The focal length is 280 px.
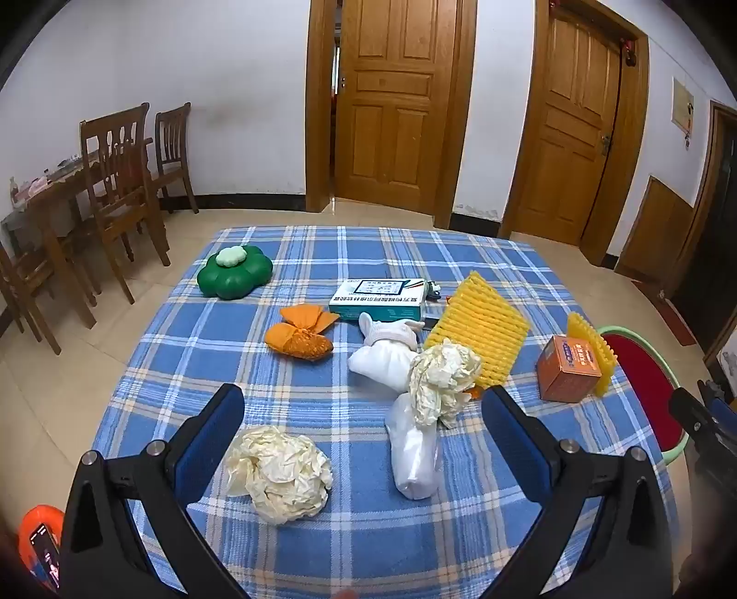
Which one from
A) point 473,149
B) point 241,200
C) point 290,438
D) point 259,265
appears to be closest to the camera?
point 290,438

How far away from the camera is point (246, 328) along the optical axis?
0.269 meters

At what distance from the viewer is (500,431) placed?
0.082 meters

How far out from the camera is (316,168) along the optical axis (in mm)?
1707

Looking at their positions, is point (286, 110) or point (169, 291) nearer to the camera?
point (169, 291)

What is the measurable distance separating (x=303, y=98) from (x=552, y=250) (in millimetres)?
2016

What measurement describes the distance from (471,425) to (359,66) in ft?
7.007

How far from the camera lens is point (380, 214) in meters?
1.912

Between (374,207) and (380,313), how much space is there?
6.242 feet

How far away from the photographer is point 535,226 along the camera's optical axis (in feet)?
6.101

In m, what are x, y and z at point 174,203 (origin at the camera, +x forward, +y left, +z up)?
(1.948, 1.662, 0.884)

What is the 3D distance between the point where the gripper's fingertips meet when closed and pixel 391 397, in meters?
0.100

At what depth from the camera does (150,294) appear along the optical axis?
1162mm

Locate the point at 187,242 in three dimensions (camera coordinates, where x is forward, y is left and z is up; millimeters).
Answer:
(1562, 1168, 410)

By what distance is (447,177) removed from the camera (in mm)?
1593

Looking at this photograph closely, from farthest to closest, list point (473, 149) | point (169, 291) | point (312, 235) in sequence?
point (473, 149) > point (169, 291) > point (312, 235)

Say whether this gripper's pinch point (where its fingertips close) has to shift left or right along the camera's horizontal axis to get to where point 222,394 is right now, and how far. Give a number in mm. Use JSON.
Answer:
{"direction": "left", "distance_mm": 51}

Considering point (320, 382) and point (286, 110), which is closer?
point (320, 382)

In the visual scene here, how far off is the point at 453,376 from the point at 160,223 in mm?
1809

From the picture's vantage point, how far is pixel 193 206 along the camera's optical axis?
1.880 m

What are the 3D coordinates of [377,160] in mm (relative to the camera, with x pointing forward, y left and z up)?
(1856, -91, 1039)

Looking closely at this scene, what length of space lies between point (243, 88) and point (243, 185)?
29.56 inches

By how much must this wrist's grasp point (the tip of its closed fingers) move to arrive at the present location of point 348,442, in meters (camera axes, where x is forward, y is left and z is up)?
(0.057, 0.012, -0.065)

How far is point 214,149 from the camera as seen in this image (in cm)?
165.4

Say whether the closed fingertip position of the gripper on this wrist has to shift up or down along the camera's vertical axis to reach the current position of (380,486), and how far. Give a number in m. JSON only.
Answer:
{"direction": "down", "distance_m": 0.087}

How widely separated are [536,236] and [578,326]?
212.2 centimetres

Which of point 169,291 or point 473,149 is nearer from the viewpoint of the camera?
point 169,291
